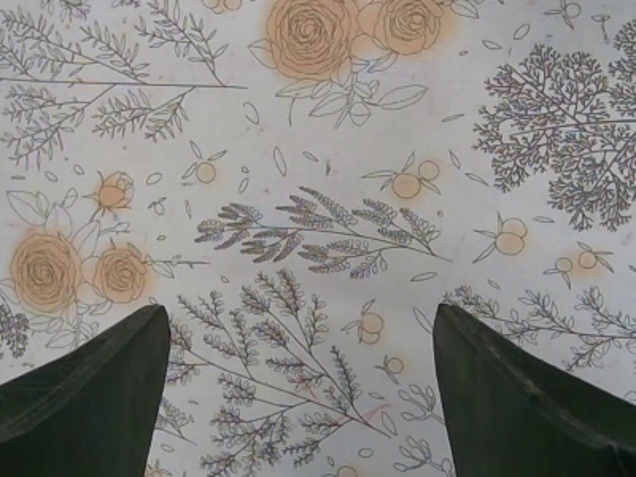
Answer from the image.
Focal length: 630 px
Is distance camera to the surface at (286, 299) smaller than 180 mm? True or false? False
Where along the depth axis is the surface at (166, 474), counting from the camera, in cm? About 29 cm
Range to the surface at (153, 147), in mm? About 284 mm
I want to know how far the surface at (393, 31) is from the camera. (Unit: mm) About 257 mm
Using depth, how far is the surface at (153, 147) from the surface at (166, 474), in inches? About 6 in
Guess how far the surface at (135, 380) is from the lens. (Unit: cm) About 12 cm
